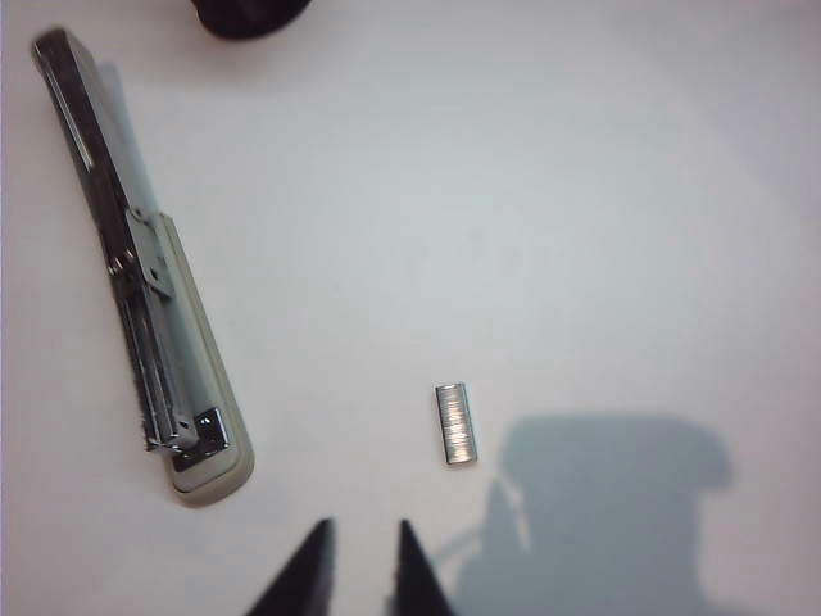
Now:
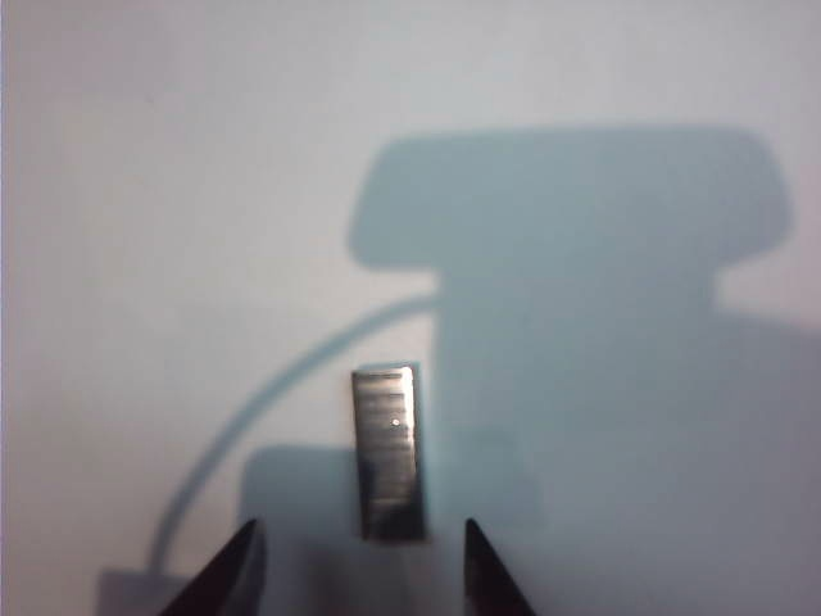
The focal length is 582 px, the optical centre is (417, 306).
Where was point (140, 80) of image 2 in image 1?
[329, 276]
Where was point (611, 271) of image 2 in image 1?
[542, 332]
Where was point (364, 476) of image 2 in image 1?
[441, 433]
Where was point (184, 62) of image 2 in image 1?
[349, 267]
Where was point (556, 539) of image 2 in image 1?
[534, 454]
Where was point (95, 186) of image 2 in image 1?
[308, 322]
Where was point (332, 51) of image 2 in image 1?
[414, 258]
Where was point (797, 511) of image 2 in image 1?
[640, 425]
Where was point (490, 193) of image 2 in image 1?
[486, 306]
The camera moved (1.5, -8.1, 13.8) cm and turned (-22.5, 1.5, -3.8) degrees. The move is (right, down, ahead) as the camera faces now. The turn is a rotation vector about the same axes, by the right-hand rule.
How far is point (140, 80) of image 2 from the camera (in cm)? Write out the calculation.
Match in image 1: (329, 276)
Lens distortion: small
Corrected for the turn = (329, 276) rotated by (22.5, -1.5, 3.8) degrees = (313, 21)
Disparity in x = 313 - 140 = 173 px
Pixels from centre = 313 - 417 = -104 px
Depth = (focal length * move right - pixels from centre * move ahead) / disparity = (582 * 1.5 - (-104) * 13.8) / 173 = (873 - (-1435.2)) / 173 = 2308.2 / 173 = 13.3 cm
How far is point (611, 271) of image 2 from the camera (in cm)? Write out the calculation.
Match in image 1: (542, 332)
Lens distortion: small
Corrected for the turn = (542, 332) rotated by (22.5, -1.5, 3.8) degrees = (539, 104)
Disparity in y = 104 - 271 = -167 px
Pixels from centre = 104 - 306 = -202 px
Depth = (focal length * move down - pixels from centre * move ahead) / disparity = (582 * (-8.1) - (-202) * 13.8) / (-167) = (-4714.2 - (-2787.6)) / (-167) = -1926.6 / (-167) = 11.5 cm
